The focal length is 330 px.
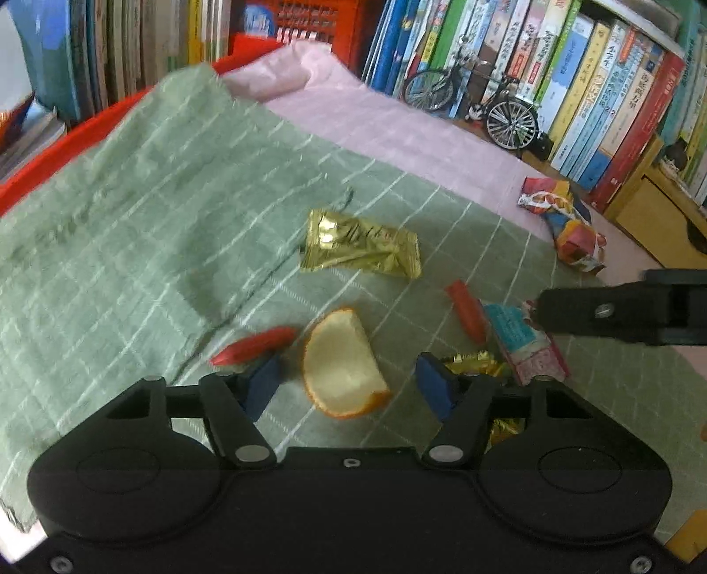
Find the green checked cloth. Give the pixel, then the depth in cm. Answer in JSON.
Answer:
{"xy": [133, 230], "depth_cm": 19.4}

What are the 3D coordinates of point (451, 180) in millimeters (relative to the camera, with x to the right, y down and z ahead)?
(91, -89, 281)

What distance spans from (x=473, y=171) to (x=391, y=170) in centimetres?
9.1

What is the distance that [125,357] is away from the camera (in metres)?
0.148

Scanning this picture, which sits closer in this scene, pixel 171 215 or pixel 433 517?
pixel 433 517

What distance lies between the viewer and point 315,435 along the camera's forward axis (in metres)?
0.145

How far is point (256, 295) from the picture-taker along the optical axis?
184 millimetres

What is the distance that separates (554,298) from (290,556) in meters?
0.141

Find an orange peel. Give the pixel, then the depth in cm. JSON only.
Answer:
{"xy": [343, 367], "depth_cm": 15.4}

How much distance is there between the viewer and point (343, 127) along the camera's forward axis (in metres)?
0.309

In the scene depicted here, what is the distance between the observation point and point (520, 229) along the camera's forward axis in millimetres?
254

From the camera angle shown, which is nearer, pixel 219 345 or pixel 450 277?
pixel 219 345

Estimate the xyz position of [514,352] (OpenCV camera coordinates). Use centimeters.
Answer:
(8.0, 3.6, 14.5)

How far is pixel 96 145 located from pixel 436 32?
1.252 ft

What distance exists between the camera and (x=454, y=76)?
33.4 centimetres

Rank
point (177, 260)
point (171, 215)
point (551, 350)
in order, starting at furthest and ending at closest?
point (171, 215) > point (177, 260) > point (551, 350)

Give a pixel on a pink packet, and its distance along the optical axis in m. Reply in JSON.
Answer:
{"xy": [526, 349], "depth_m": 0.145}

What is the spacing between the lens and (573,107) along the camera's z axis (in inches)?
11.69

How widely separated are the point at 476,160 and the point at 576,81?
0.186 metres

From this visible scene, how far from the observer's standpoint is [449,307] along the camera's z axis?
0.198m
